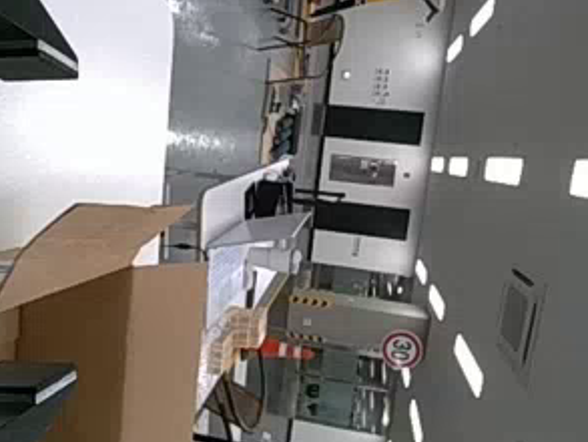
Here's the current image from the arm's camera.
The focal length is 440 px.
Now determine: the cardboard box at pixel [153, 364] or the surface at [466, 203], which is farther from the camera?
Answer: the surface at [466, 203]
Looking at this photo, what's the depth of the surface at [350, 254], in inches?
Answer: roughly 369.1in
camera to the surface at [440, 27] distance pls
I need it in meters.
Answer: roughly 8.451m
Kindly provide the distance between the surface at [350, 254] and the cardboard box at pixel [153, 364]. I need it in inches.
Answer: roughly 359.7in
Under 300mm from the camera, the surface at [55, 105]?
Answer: no
